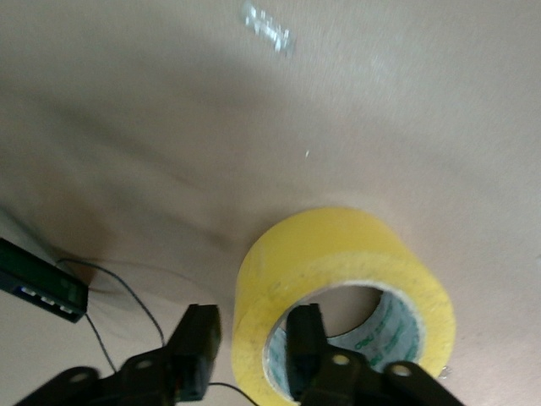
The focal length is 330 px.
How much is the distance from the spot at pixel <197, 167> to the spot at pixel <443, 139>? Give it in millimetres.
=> 130 mm
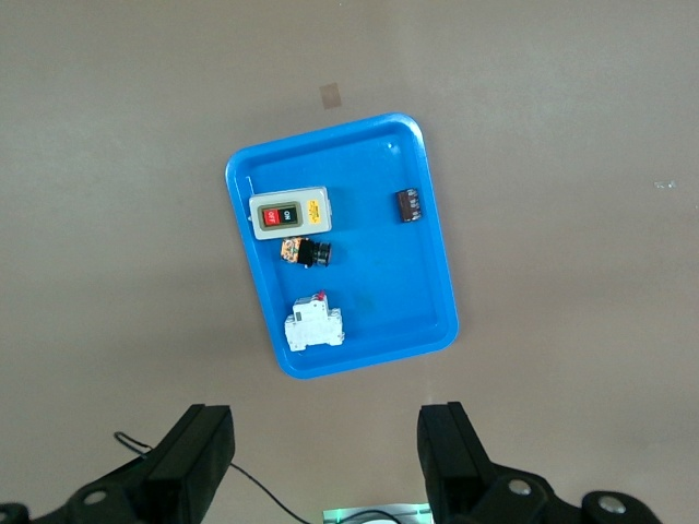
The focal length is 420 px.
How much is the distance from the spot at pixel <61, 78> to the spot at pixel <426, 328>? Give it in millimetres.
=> 604 mm
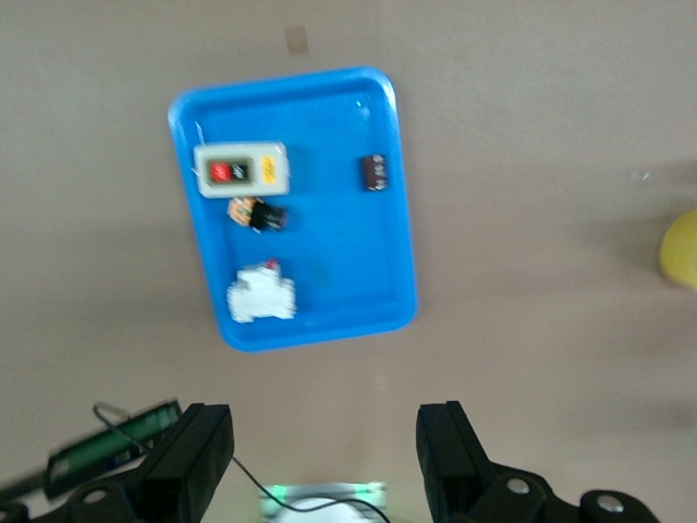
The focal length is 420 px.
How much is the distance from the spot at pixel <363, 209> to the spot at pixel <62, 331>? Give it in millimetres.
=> 446 mm
